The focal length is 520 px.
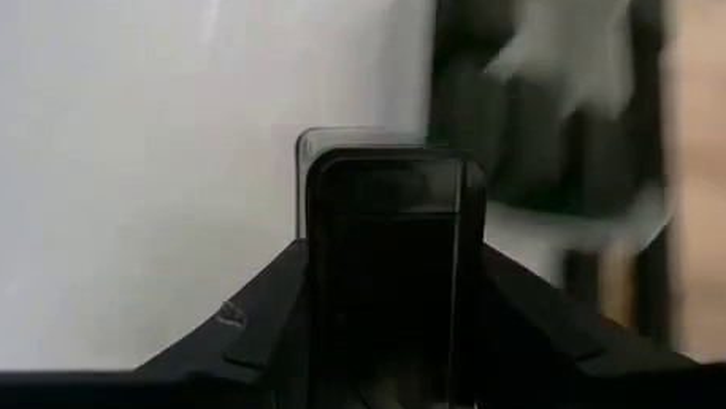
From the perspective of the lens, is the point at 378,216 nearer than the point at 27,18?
Yes

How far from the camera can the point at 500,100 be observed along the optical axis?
0.897ft

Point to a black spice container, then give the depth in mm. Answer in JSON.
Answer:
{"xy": [385, 309], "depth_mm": 89}

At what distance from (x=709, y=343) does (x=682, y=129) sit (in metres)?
0.155

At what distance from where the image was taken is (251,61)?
319mm

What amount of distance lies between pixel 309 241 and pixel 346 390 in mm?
27

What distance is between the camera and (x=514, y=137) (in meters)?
0.272

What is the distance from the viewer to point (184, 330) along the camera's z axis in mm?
283

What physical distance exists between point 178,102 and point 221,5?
0.071 m

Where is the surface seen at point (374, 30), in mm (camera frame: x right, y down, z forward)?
(8, -117, 344)

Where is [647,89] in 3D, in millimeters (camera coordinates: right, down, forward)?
(204, -83, 372)

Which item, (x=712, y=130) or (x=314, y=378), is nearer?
(x=314, y=378)

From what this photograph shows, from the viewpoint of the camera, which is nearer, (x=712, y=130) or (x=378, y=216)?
(x=378, y=216)

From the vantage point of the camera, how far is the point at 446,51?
266 millimetres

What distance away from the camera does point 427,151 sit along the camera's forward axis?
8.6 centimetres

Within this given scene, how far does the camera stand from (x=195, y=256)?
0.954 ft

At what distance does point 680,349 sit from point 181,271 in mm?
319

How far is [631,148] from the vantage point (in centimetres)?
34.4
